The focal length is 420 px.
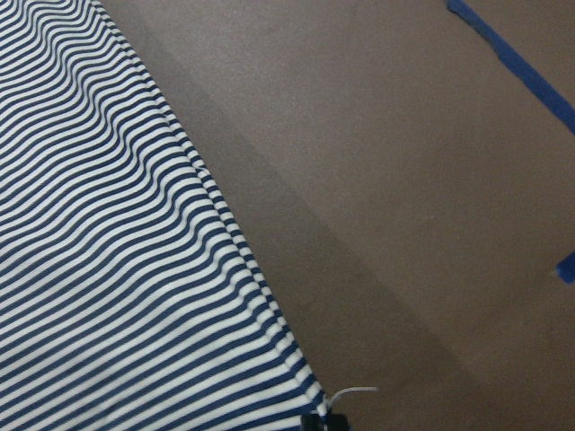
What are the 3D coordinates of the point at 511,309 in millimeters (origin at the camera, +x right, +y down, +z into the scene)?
(103, 44, 192)

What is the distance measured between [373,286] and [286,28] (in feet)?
0.510

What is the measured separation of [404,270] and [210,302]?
93 mm

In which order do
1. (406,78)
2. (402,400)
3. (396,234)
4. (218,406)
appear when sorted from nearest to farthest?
1. (218,406)
2. (402,400)
3. (396,234)
4. (406,78)

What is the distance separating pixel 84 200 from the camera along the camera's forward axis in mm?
204

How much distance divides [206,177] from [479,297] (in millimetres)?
139

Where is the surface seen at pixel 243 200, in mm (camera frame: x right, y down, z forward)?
(-24, -7, 218)

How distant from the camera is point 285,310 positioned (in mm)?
201

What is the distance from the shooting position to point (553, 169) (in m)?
0.207

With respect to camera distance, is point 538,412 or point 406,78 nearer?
point 538,412

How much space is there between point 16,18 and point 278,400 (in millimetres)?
263

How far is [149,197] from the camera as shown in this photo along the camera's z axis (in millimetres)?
198

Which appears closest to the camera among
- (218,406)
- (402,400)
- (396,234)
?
(218,406)

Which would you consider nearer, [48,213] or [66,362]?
[66,362]

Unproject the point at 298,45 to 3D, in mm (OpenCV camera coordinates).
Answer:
(6, -97, 239)

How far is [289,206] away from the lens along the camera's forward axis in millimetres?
215

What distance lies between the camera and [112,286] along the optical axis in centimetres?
18.8

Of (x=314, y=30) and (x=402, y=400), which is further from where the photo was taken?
(x=314, y=30)

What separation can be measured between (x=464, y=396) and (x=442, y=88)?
154mm

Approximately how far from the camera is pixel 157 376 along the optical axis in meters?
0.172

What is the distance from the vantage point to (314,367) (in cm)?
19.3

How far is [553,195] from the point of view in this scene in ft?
0.669

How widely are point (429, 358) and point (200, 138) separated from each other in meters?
0.161
